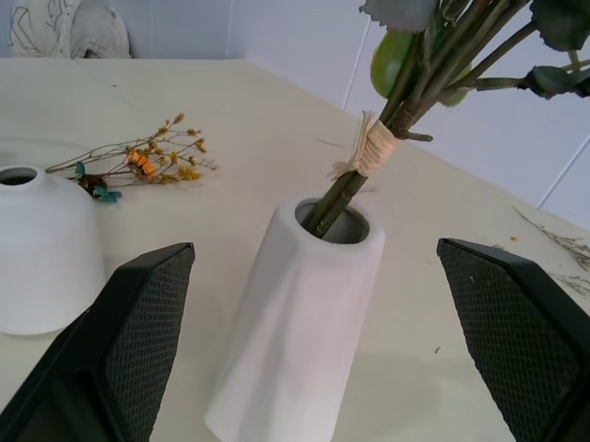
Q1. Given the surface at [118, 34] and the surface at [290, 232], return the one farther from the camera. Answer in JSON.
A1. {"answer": "surface at [118, 34]"}

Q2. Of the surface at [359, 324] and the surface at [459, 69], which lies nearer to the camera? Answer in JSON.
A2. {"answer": "surface at [459, 69]"}

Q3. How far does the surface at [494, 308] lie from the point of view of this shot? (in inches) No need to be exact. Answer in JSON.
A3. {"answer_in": 3}

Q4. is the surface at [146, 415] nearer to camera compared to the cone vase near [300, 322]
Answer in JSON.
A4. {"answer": true}

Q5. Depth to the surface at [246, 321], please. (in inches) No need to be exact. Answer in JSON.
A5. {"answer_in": 7}

